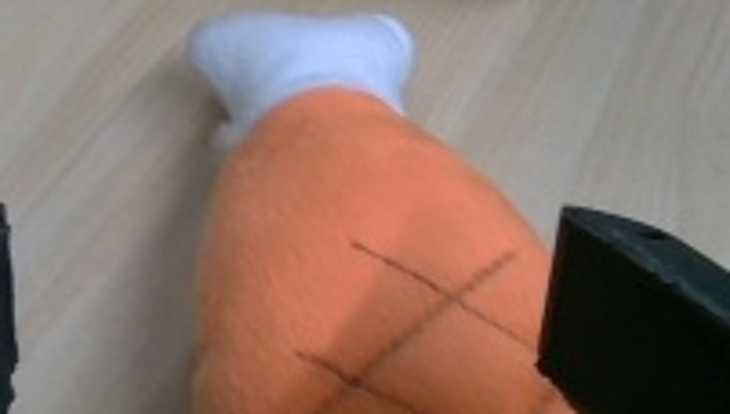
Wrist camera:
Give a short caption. Orange and white object between gripper jaws
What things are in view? A soft-looking orange object with dark crossing lines and a white, sock-like end, a pale wood-look surface, and black gripper parts.
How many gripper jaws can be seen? Two are visible, one at each side of the photo.
For this image, determine the depth of the point at <306, 56>. I need it in centimeters. Use a full sentence. The image puts the point at <306, 56> at a depth of 16.8 centimeters.
i need the depth for the spot at <463, 125>
I need it in centimeters. Use a full sentence. The distance between the lens and the spot at <463, 125> is 21.9 centimeters.
Determine whether the spot at <187, 110> is located at a distance greater than 30 centimeters from the camera. Write 1 for yes and 0 for no. 0
